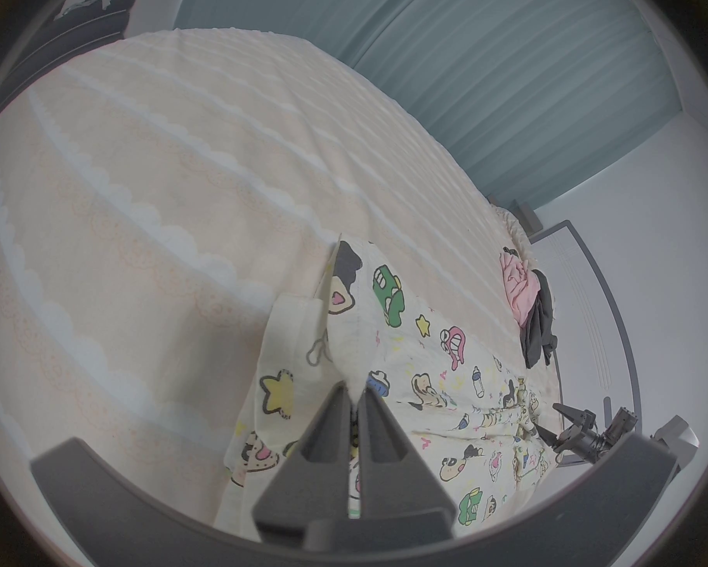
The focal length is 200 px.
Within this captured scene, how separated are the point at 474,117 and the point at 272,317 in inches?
61.24

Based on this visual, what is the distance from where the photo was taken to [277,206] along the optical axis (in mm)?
144

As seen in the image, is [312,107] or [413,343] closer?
[413,343]

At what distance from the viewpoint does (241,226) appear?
12.0cm

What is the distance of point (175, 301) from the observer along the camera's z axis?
0.271 feet

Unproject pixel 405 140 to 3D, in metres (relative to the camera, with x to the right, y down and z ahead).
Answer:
(0.137, -0.383, 0.458)

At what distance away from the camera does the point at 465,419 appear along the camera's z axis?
14.6cm

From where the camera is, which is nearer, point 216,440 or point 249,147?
point 216,440

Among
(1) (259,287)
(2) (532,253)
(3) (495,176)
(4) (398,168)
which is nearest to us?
(1) (259,287)

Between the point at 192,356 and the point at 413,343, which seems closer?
the point at 192,356

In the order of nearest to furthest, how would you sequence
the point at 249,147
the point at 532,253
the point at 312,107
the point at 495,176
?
the point at 249,147, the point at 312,107, the point at 532,253, the point at 495,176

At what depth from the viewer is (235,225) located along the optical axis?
0.118 m

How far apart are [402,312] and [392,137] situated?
43.9 cm

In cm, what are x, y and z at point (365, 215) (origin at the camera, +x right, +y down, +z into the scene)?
(1.2, -7.1, 20.3)

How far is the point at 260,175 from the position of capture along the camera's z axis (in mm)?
144

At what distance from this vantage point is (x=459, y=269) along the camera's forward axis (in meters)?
0.304

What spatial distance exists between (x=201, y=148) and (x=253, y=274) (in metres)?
0.121

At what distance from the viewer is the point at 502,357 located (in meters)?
0.300

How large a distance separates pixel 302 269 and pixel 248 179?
85mm

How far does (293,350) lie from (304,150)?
20.0cm

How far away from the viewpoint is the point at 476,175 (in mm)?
1238

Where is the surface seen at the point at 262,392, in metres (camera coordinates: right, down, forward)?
(-0.045, 0.054, 0.087)
